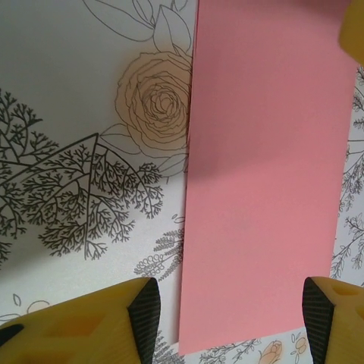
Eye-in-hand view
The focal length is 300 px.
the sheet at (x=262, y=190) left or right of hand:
Right
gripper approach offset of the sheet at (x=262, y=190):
0.066 m
